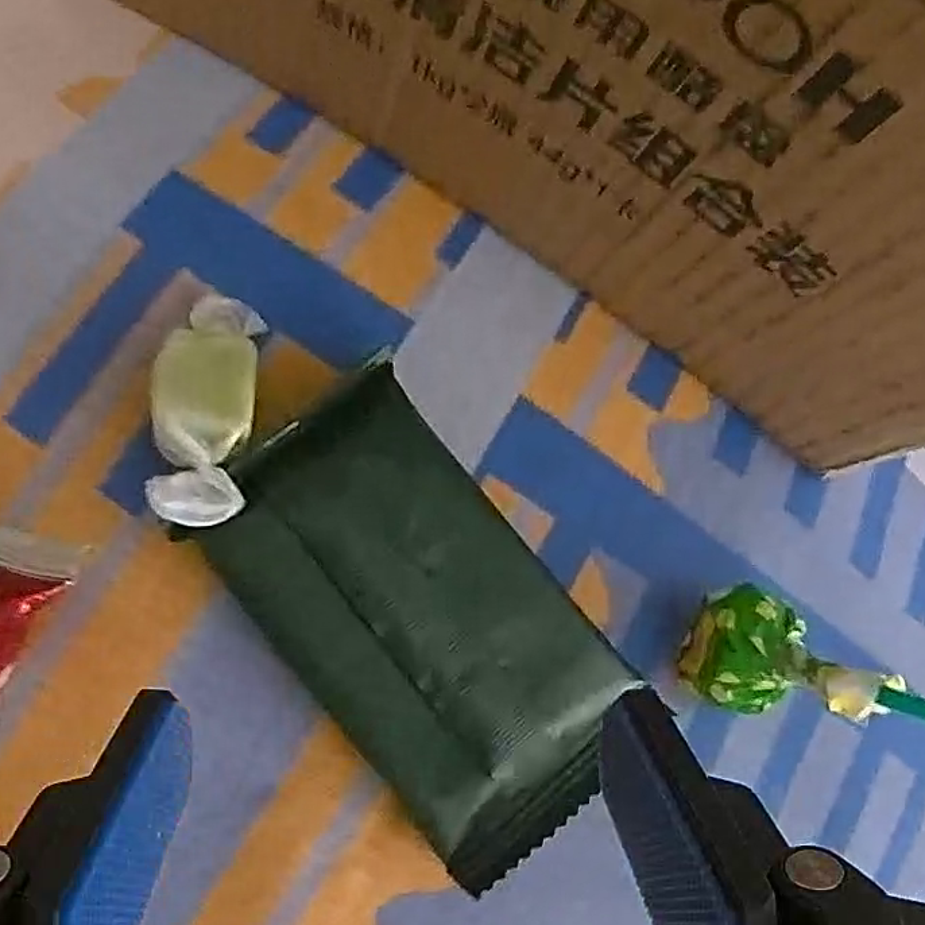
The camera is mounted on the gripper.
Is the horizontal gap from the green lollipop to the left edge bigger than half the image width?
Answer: Yes.
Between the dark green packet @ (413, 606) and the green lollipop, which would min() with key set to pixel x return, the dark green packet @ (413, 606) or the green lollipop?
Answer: The dark green packet.
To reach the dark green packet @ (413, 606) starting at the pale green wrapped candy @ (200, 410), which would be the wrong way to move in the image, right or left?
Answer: Left.
